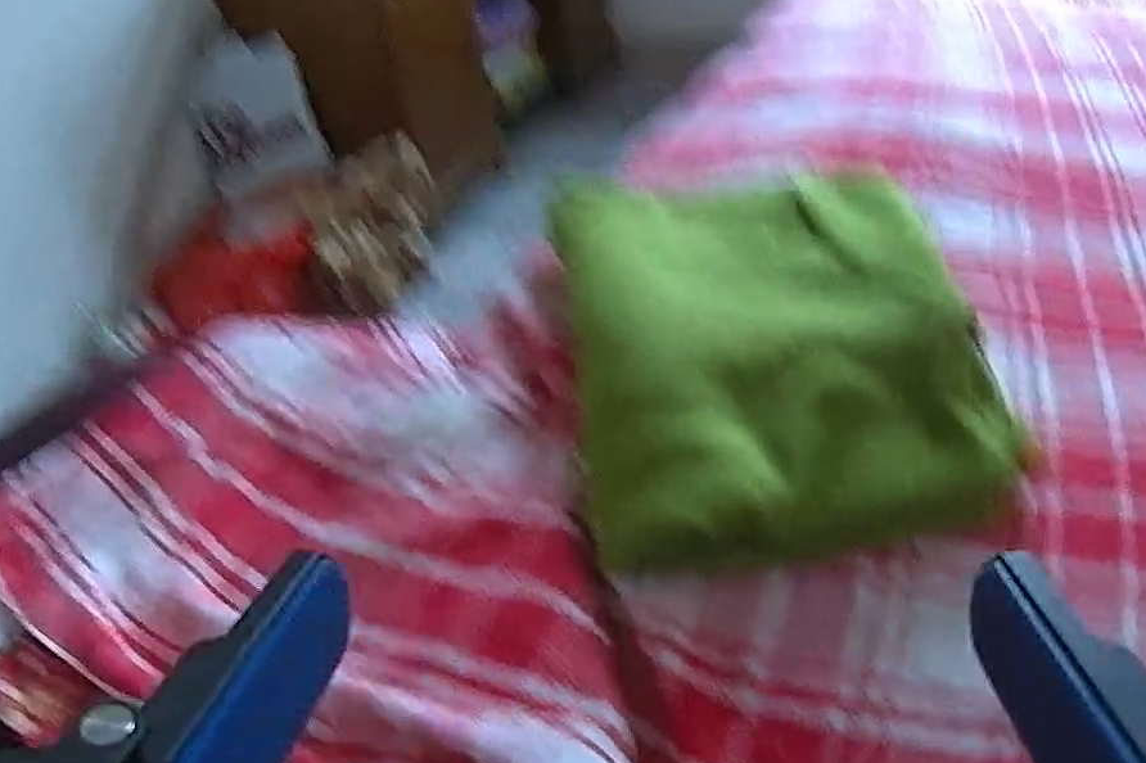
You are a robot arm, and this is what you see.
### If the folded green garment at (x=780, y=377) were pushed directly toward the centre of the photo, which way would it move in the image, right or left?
Left.

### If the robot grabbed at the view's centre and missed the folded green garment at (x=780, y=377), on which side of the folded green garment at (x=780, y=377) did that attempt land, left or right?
Left.

